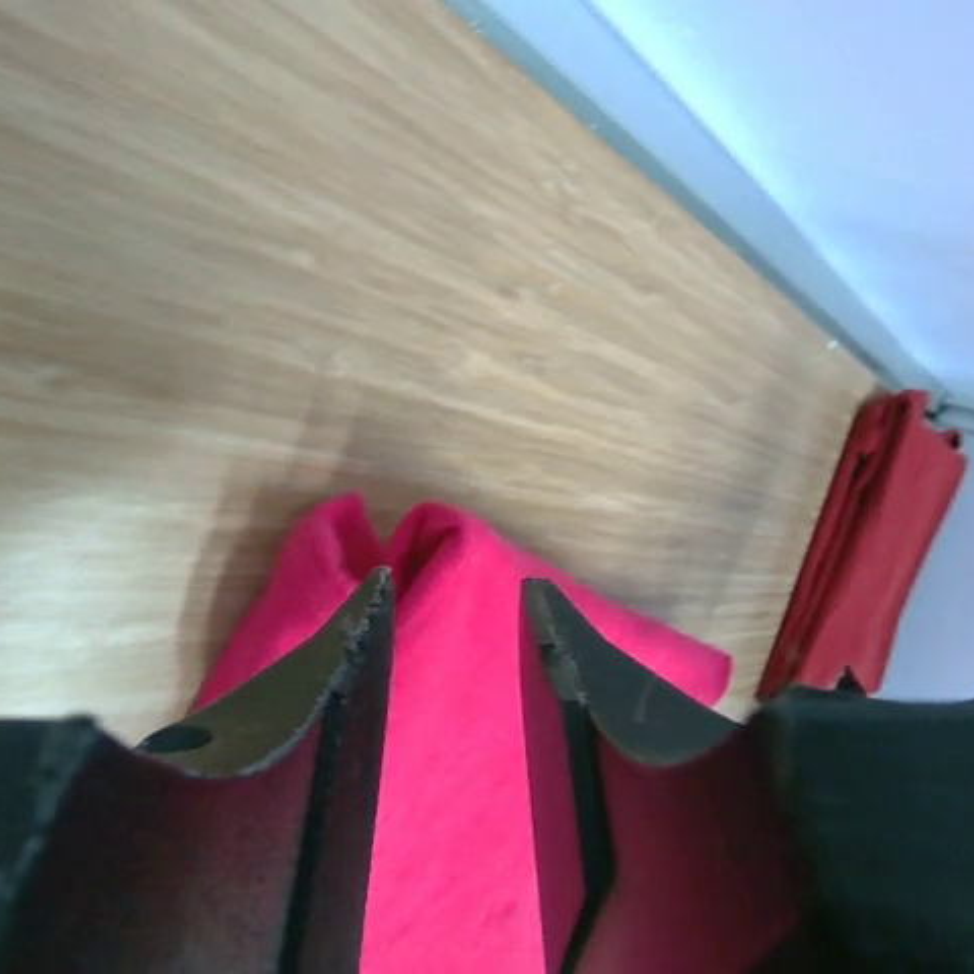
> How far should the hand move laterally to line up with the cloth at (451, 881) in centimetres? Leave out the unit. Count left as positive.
0.6
